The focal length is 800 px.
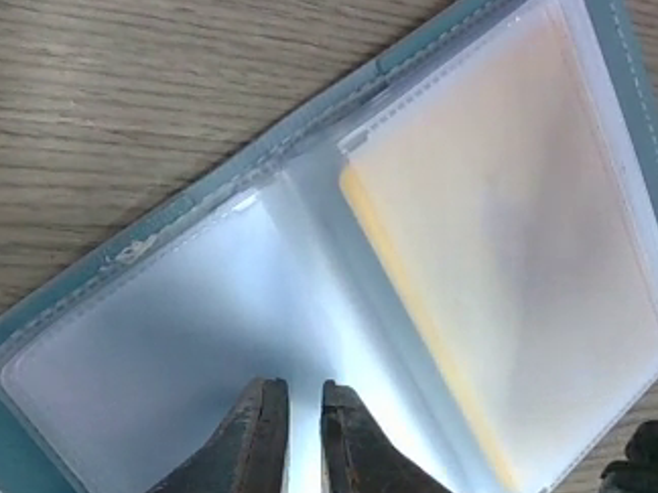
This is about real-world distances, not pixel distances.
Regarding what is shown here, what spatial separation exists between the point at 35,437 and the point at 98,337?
2.0 centimetres

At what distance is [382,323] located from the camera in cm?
15.4

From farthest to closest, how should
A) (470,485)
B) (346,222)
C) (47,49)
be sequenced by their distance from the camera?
(470,485)
(346,222)
(47,49)

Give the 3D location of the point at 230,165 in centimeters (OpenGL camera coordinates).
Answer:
(-1.8, 1.4, -14.3)

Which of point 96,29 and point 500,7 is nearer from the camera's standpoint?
point 96,29

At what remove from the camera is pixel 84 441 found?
0.442 feet

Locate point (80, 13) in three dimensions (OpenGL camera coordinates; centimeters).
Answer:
(-3.9, 3.7, -12.7)

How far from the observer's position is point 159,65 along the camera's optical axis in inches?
5.29

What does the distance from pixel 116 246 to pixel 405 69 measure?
0.063 m

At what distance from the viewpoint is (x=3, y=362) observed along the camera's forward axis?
0.128m

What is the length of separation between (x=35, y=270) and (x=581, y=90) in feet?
0.372

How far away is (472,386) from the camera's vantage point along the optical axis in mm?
163

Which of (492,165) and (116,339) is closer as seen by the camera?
(116,339)

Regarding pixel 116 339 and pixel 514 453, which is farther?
pixel 514 453

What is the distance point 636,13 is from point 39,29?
12.7 centimetres

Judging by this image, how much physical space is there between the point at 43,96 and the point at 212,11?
0.032m

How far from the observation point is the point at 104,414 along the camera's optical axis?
13.5cm

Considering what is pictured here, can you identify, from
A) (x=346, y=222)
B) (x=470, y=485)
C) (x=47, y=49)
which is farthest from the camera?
(x=470, y=485)

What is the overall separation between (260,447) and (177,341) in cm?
3.9

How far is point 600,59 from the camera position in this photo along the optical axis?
6.72 inches

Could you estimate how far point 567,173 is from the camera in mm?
167

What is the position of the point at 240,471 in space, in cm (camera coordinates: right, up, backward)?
(-1.1, -2.8, -9.6)

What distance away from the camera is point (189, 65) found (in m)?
0.137
